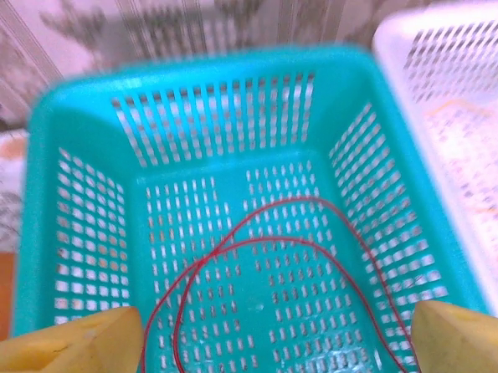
If this photo were printed as a transparency, would the white basket at (435, 42) appear on the left or right when viewed face-up? right
One statement says the white basket at (435, 42) is right of the image centre; another says it is left. Which should be accepted, the second or the first? the first
